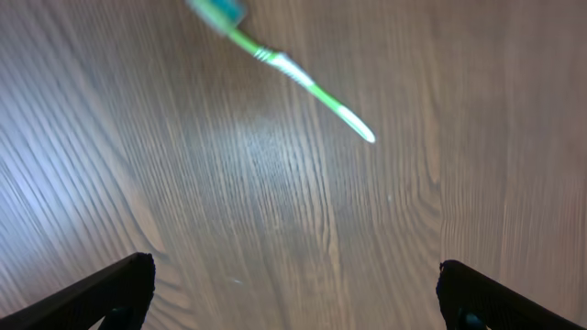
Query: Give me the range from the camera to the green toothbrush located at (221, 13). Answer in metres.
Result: 0.219m.
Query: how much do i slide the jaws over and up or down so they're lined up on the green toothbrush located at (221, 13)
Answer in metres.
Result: 0.054m to the left, then 0.077m up.
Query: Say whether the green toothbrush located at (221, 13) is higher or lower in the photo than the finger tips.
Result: Higher.
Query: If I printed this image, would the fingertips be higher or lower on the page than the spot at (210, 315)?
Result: Higher.
